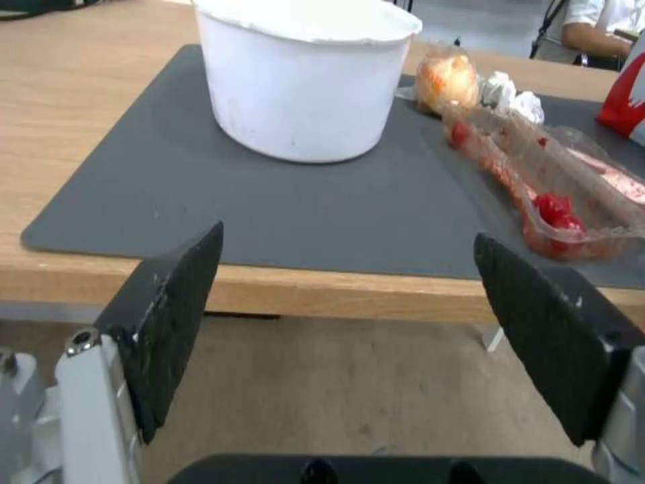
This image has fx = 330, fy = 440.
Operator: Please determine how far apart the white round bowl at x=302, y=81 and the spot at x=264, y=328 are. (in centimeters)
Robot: approx. 103.0cm
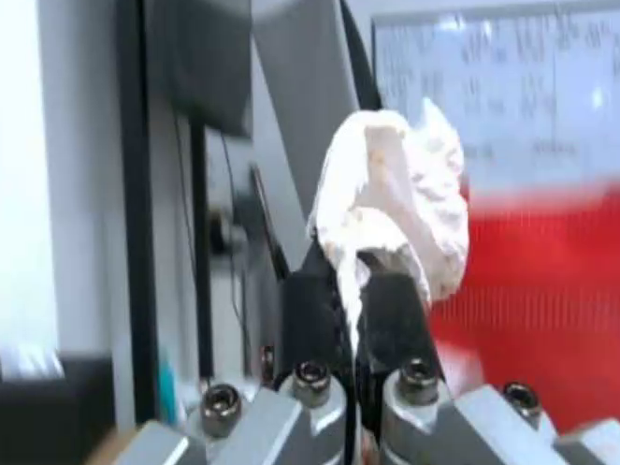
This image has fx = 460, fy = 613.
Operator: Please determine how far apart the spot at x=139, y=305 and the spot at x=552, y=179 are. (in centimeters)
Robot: approx. 253.9cm
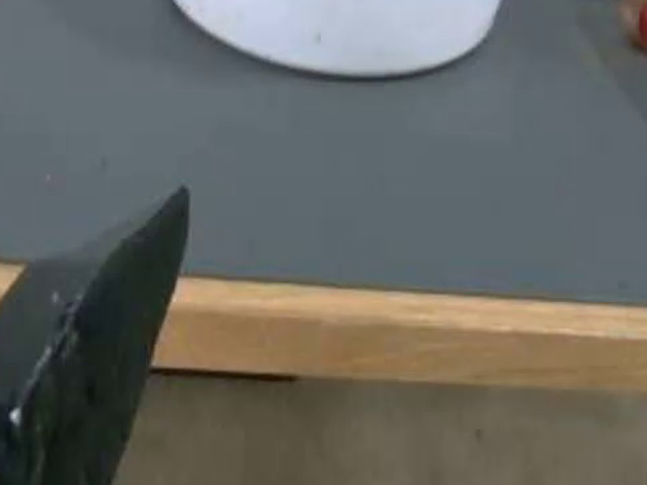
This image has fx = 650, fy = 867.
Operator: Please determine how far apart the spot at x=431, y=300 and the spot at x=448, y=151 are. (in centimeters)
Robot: approx. 7.6cm
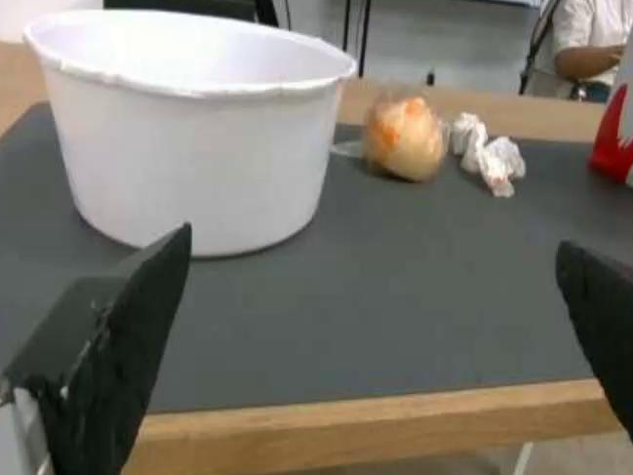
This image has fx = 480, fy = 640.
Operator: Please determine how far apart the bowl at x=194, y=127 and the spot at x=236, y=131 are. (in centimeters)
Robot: approx. 2.5cm
